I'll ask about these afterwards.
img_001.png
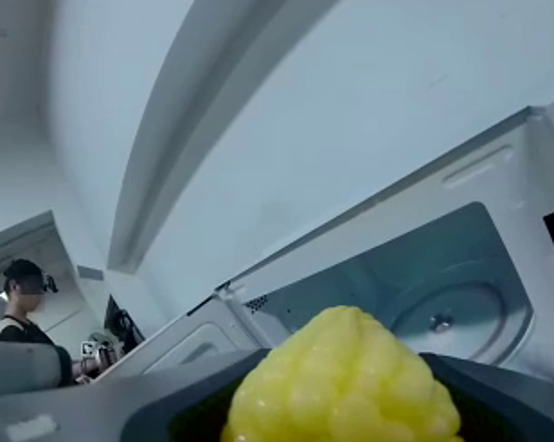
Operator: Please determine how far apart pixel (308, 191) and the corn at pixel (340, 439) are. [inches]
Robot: 24.7 inches
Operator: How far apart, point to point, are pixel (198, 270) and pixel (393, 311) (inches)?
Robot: 41.8 inches
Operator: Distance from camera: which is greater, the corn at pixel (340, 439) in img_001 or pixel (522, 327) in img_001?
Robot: pixel (522, 327) in img_001
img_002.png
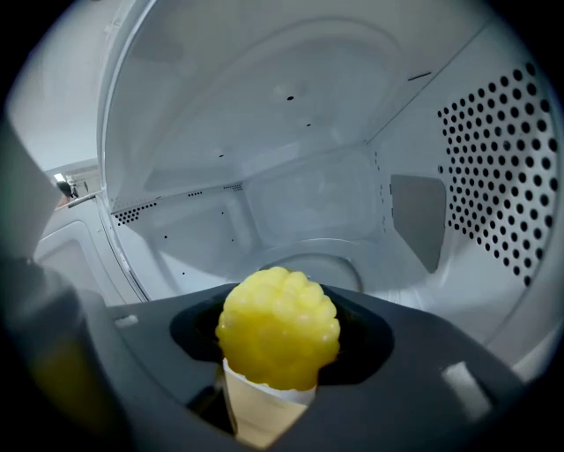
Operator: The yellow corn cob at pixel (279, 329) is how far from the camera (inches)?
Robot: 2.7 inches
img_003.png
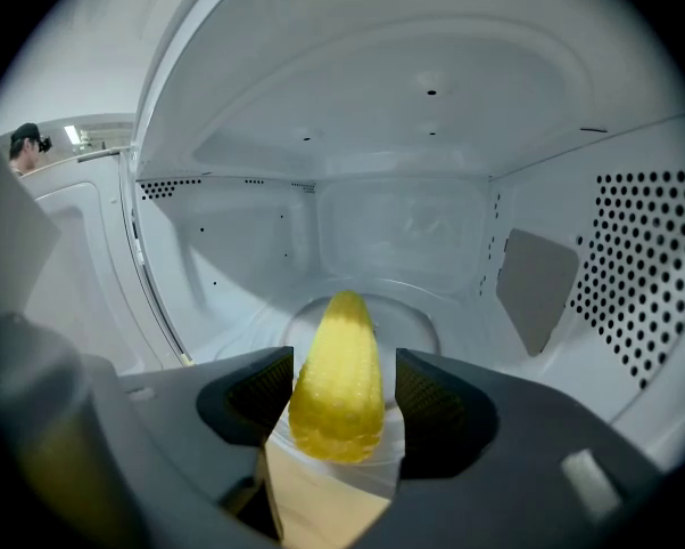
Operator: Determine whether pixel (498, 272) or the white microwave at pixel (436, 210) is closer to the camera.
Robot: pixel (498, 272)
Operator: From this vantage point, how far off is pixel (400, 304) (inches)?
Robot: 8.8 inches
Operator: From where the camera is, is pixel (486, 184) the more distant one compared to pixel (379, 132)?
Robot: yep
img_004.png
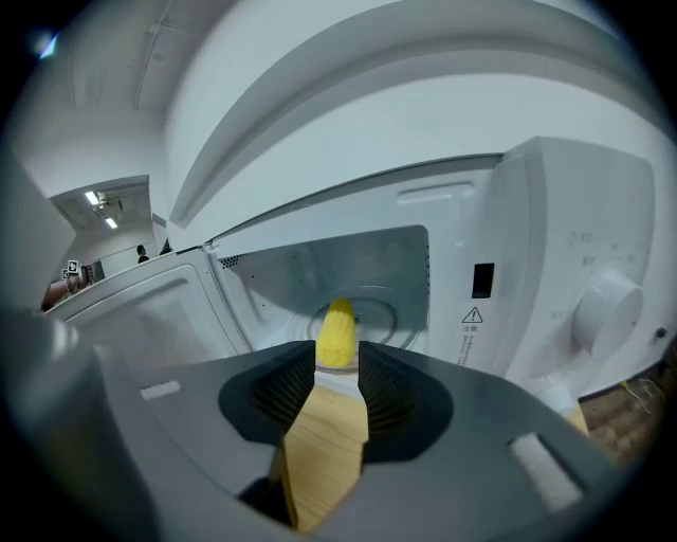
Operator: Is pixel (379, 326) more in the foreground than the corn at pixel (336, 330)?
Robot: nope
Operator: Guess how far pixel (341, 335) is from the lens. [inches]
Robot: 7.8 inches
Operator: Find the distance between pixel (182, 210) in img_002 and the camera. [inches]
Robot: 7.5 inches
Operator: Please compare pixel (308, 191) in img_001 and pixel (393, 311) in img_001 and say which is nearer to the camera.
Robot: pixel (393, 311) in img_001
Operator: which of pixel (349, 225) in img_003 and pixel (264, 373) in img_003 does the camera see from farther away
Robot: pixel (349, 225) in img_003
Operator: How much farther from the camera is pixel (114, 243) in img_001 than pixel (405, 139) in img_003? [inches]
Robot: 61.9 inches
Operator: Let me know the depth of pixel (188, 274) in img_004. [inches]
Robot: 7.3 inches
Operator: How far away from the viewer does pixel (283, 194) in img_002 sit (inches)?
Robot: 11.0 inches
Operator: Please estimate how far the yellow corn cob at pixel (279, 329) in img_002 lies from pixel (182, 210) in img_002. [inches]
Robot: 8.6 inches
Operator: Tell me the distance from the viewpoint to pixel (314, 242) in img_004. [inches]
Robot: 17.3 inches
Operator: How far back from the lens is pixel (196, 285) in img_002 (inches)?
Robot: 7.4 inches
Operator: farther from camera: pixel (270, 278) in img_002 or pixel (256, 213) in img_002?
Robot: pixel (256, 213) in img_002
